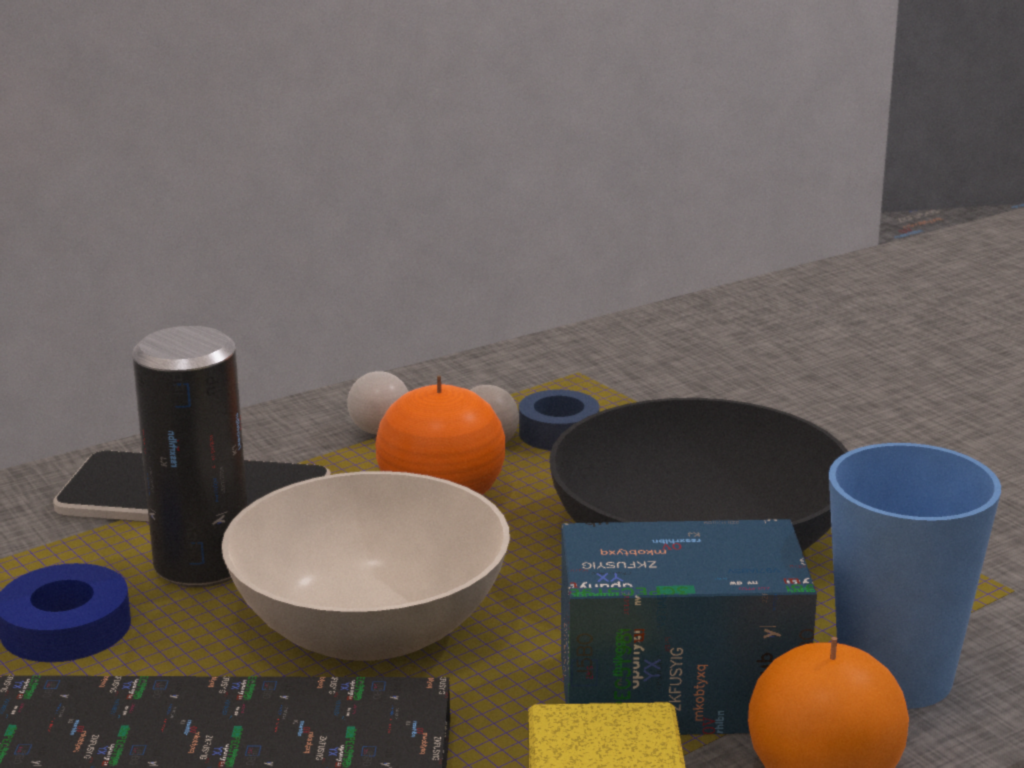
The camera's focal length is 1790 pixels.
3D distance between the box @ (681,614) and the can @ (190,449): 10.9 inches
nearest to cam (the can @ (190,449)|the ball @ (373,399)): the can
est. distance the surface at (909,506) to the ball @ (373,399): 14.5 inches
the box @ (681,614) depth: 32.0 inches
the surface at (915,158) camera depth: 142.6 inches
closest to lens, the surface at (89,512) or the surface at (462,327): the surface at (89,512)
